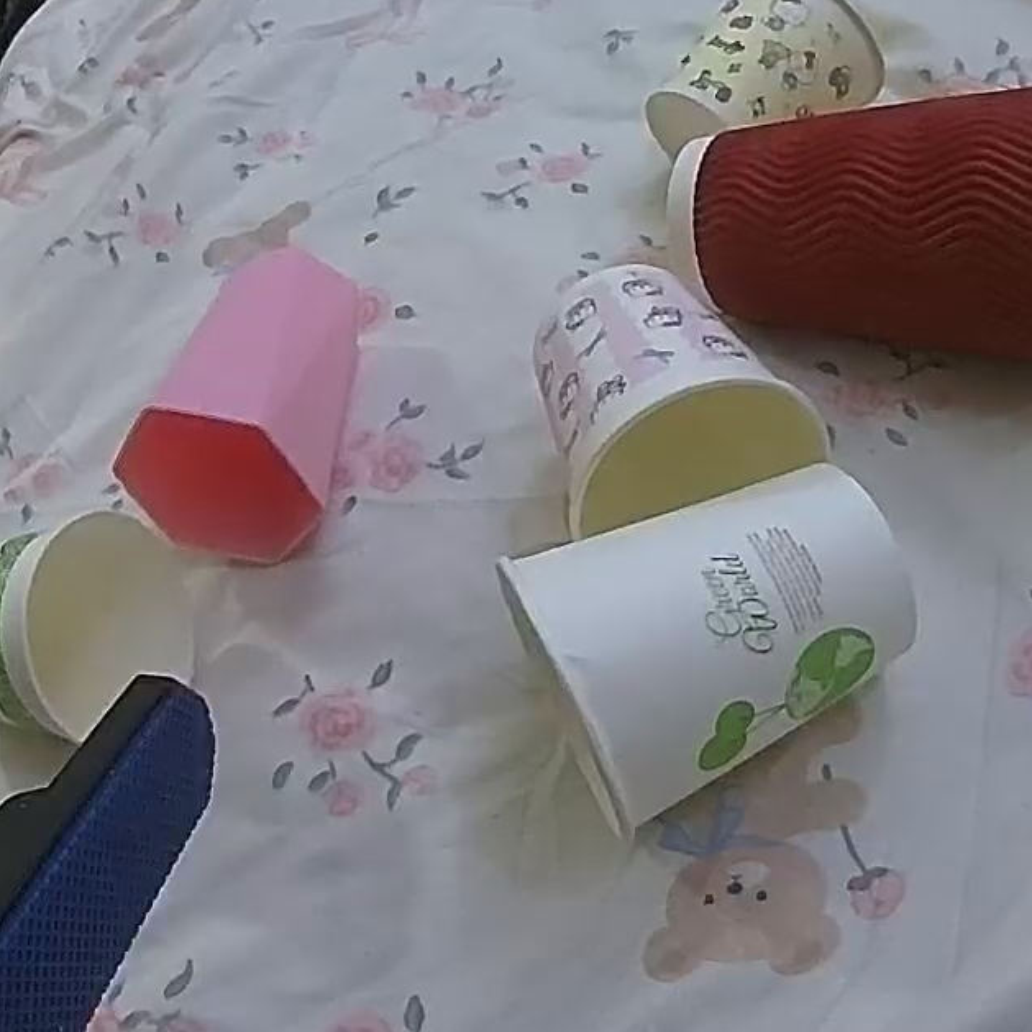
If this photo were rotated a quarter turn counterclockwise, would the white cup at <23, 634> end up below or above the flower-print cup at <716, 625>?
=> below
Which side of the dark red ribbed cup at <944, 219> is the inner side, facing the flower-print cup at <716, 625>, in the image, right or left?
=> left
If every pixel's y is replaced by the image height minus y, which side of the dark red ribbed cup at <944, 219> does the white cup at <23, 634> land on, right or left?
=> left
